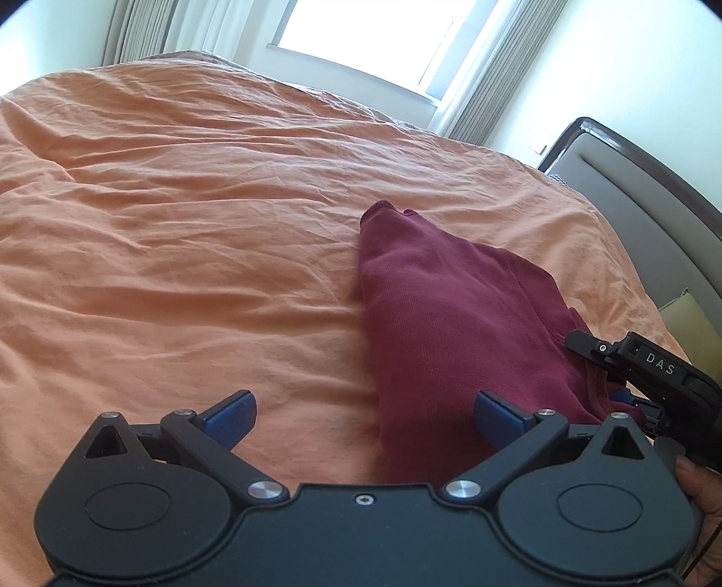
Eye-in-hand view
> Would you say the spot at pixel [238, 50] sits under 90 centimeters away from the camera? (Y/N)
N
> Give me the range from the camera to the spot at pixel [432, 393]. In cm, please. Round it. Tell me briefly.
The depth of the spot at pixel [432, 393] is 17 centimeters.
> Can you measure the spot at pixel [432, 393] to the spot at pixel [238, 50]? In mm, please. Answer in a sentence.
A straight line from the spot at pixel [432, 393] to the spot at pixel [238, 50] would be 2782 millimeters long.
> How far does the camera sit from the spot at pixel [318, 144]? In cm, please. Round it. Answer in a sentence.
The distance from the camera to the spot at pixel [318, 144] is 44 centimeters.
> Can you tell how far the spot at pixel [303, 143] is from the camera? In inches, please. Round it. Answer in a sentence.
Relative to the camera, the spot at pixel [303, 143] sits at a depth of 16 inches.
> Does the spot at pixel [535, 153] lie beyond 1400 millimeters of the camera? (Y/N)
Y
